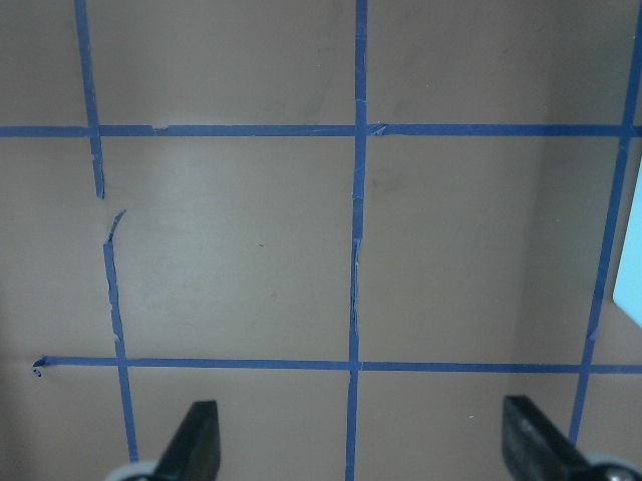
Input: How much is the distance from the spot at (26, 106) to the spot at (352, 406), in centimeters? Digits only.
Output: 43.8
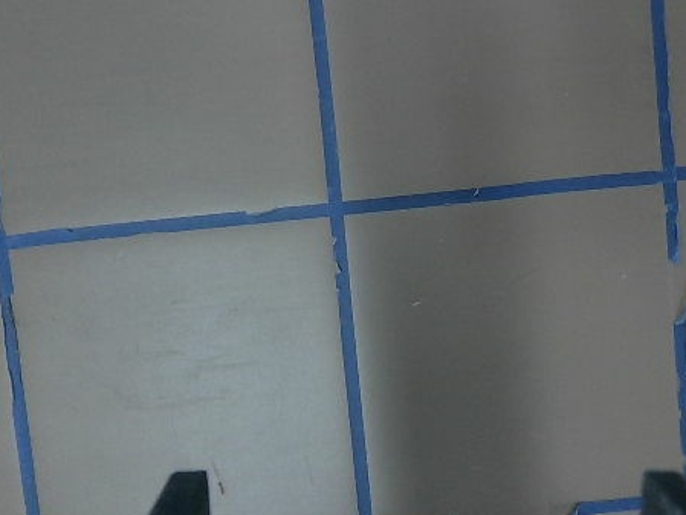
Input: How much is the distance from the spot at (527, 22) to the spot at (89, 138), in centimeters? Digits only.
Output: 32.3
